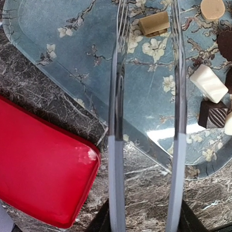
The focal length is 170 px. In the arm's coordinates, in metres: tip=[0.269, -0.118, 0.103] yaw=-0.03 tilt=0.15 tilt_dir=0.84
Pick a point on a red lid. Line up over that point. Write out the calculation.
Red lid: at (34, 159)
Going straight down, the gripper lands at: (137, 151)
Error right in the picture ≈ -0.129 m
Error up in the picture ≈ -0.022 m
Picture right, in the arm's axes = (cos(yaw), sin(yaw)) = (cos(-0.03), sin(-0.03)) = (1.000, -0.030)
Picture up, in the arm's axes = (-sin(yaw), cos(yaw)) = (0.030, 1.000)
Move = error right × picture right + error up × picture up = -0.129 × (1.000, -0.030) + (-0.022) × (0.030, 1.000) = (-0.130, -0.018) m
Goal = tip + move = (0.269, -0.118) + (-0.130, -0.018) = (0.139, -0.136) m
Length of the move = √((-0.130)² + (-0.018)²) = 0.131 m
Already lined up (within 0.02 m)? 0.131 ≥ 0.02, so no
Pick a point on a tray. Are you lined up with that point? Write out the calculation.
Tray: at (77, 58)
Going straight down, the gripper lands at: (137, 151)
Error right in the picture ≈ -0.053 m
Error up in the picture ≈ 0.090 m
Picture right, in the arm's axes = (cos(yaw), sin(yaw)) = (cos(-0.03), sin(-0.03)) = (1.000, -0.030)
Picture up, in the arm's axes = (-sin(yaw), cos(yaw)) = (0.030, 1.000)
Move = error right × picture right + error up × picture up = -0.053 × (1.000, -0.030) + 0.090 × (0.030, 1.000) = (-0.050, 0.092) m
Goal = tip + move = (0.269, -0.118) + (-0.050, 0.092) = (0.219, -0.026) m
Length of the move = √((-0.050)² + 0.092²) = 0.105 m
Lined up (within 0.02 m)? 0.105 ≥ 0.02, so no
